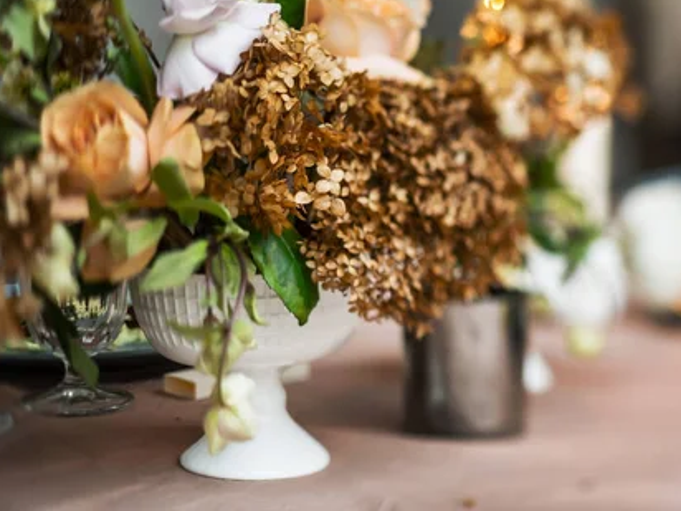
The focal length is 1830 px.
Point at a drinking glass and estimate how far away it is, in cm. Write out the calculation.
Pixel: (93, 341)
Endpoints: (66, 415), (119, 286)
Span in pixels = √((119 - 66)² + (415 - 286)²) = 139 px
Real span ≈ 9.8 cm
Distance from the camera = focal length × real span / span in pixels = 1830 × 9.8 / 139 = 129.0 cm
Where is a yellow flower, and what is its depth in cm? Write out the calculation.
Pixel: (116, 146)
Endpoints: (42, 141), (202, 151)
Span in pixels = √((202 - 42)² + (151 - 141)²) = 160 px
Real span ≈ 10.3 cm
Distance from the camera = focal length × real span / span in pixels = 1830 × 10.3 / 160 = 117.8 cm
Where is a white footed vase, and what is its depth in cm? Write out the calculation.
Pixel: (260, 367)
Endpoints: (202, 276), (301, 475)
Span in pixels = √((301 - 202)² + (475 - 276)²) = 222 px
Real span ≈ 16.7 cm
Distance from the camera = focal length × real span / span in pixels = 1830 × 16.7 / 222 = 137.7 cm
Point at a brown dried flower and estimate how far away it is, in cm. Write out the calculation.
Pixel: (366, 176)
Endpoints: (214, 86), (514, 262)
Span in pixels = √((514 - 214)² + (262 - 86)²) = 348 px
Real span ≈ 25.3 cm
Distance from the camera = focal length × real span / span in pixels = 1830 × 25.3 / 348 = 133.0 cm
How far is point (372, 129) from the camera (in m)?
1.358
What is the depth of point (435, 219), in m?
1.390
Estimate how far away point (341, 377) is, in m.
1.580
